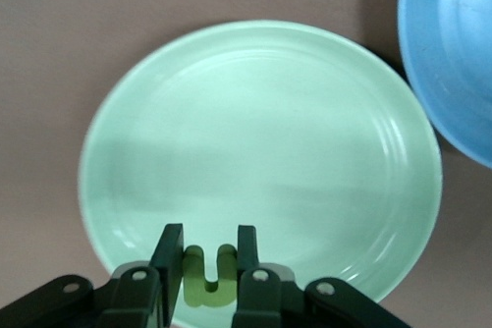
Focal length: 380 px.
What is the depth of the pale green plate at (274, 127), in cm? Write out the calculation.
Actual span ≈ 18.8 cm
Edges: (87, 135), (440, 172)
Apparent span = √((440 − 87)² + (172 − 135)²) = 355 px
Depth = focal length × actual span / apparent span = 380 × 18.8 / 355 = 20.1 cm
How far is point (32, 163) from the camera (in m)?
0.237
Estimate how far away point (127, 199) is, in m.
0.232
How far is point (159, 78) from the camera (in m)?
0.201
